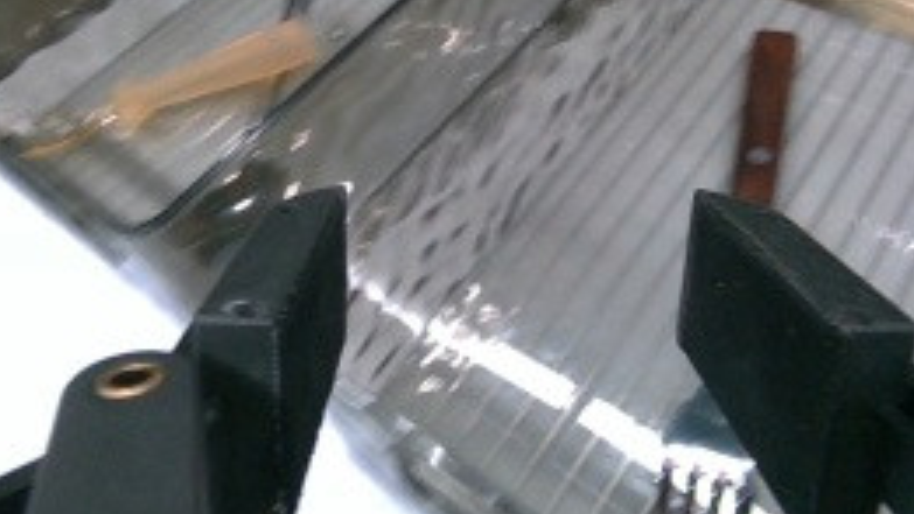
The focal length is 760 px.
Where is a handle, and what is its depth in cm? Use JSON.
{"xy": [267, 54], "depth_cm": 29.0}
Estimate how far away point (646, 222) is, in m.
0.248
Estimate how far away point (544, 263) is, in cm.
24.3
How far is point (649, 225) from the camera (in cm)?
24.8
